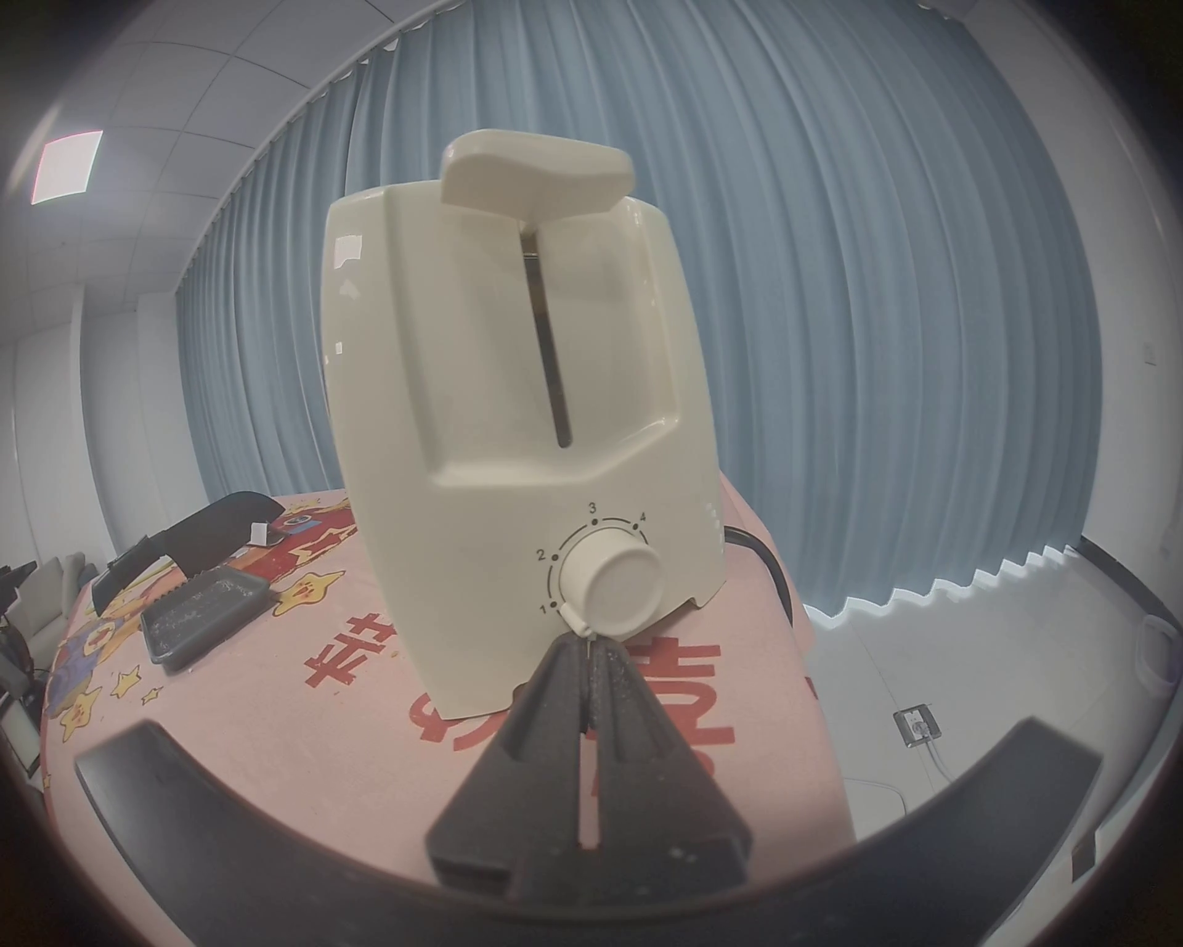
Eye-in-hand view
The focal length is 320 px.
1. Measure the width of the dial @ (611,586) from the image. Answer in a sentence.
The real-world width of the dial @ (611,586) is close to 3.0 cm.
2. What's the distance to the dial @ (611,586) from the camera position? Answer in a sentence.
From the lens, the dial @ (611,586) is about 8.2 cm away.
